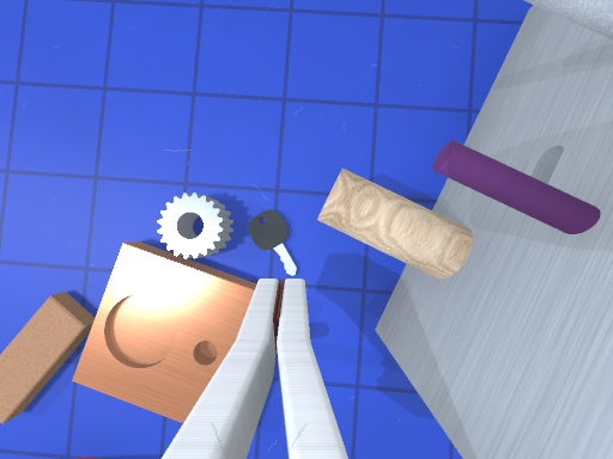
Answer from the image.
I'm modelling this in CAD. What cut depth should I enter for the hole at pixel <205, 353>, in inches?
0.3
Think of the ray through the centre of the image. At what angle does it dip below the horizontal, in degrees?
88
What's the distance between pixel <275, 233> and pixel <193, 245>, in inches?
1.8
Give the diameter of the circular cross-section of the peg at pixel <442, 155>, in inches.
0.3
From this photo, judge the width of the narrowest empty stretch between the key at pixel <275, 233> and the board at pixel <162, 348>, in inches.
0.5
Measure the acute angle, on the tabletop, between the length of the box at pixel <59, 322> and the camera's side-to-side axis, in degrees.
50
